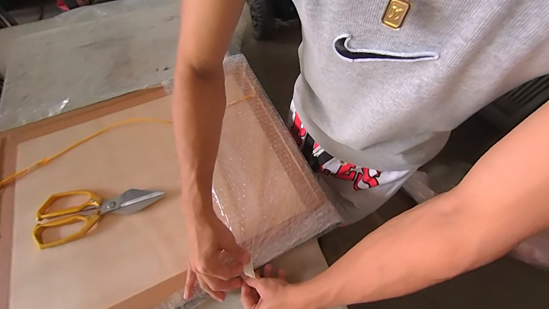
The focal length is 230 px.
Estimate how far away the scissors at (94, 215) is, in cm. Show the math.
Edge pixels: (33, 236), (164, 192)
Actual span across the view ≈ 26.2 cm
Span in pixels = √((164 − 33)² + (236 − 192)²) = 138 px
Depth = focal length × actual span ÷ span in pixels = 230 × 26.2 ÷ 138 = 43.7 cm
